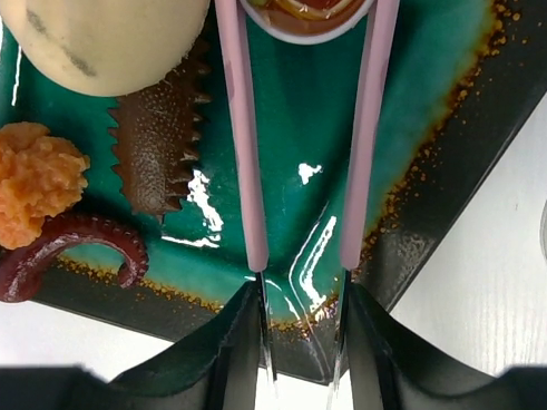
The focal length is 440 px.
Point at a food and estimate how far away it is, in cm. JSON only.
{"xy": [18, 176], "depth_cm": 13.9}
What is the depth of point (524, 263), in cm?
20.0
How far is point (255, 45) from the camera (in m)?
0.144
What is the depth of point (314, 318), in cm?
20.3
